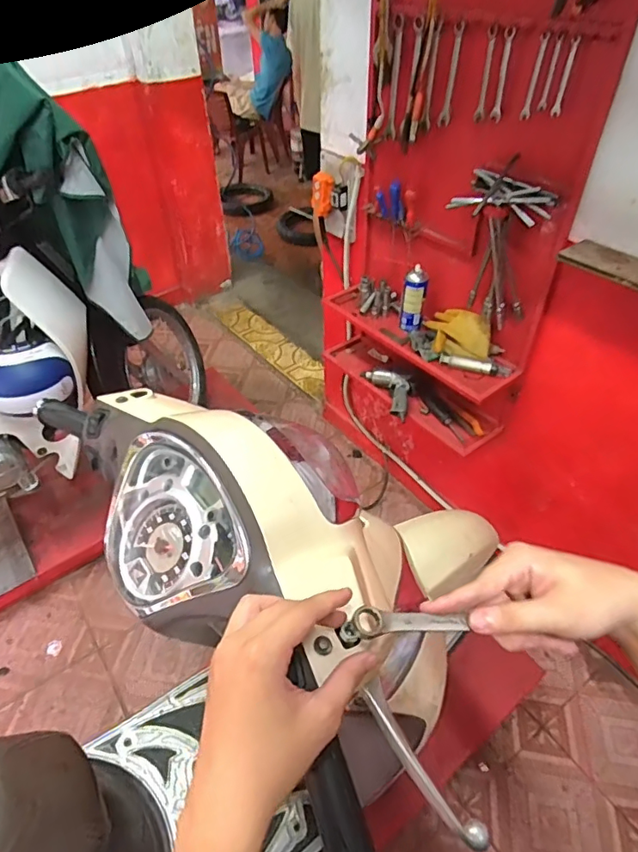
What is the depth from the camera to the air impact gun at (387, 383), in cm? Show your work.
Edges: (366, 371), (404, 420)
Actual size parallel to the image plane ≈ 18.3 cm
Apparent size = √((404 - 366)² + (420 - 371)²) = 62 px
Focal length ≈ 520 px
Depth = focal length × actual size / apparent size = 520 × 18.3 / 62 = 153.5 cm
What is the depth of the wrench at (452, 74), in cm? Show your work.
Edges: (462, 20), (442, 127)
Actual size parallel to the image plane ≈ 22.4 cm
Apparent size = √((462 - 442)² + (127 - 20)²) = 109 px
Depth = focal length × actual size / apparent size = 520 × 22.4 / 109 = 106.9 cm
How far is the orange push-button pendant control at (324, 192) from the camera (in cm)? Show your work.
Edges: (324, 172), (321, 218)
Actual size parallel to the image plane ≈ 13.8 cm
Apparent size = √((324 - 321)² + (218 - 172)²) = 46 px
Depth = focal length × actual size / apparent size = 520 × 13.8 / 46 = 156.0 cm
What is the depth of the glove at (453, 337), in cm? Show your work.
Edges: (424, 325), (489, 325)
Actual size parallel to the image plane ≈ 16.8 cm
Apparent size = 489 - 424 = 65 px
Depth = focal length × actual size / apparent size = 520 × 16.8 / 65 = 134.4 cm
